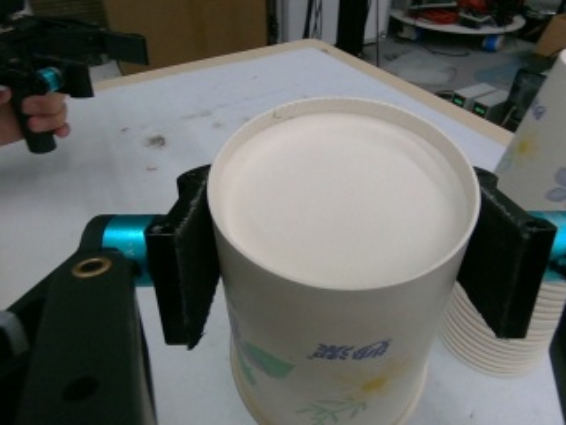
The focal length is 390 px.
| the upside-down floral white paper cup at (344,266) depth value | 7.3 cm. |
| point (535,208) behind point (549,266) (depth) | 9.2 cm. |
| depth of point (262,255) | 7.6 cm. |
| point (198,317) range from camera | 8.7 cm. |
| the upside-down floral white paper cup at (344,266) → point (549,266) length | 4.2 cm. |
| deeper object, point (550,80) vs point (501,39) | Point (501,39). |
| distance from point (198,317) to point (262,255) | 2.4 cm. |
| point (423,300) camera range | 7.5 cm. |
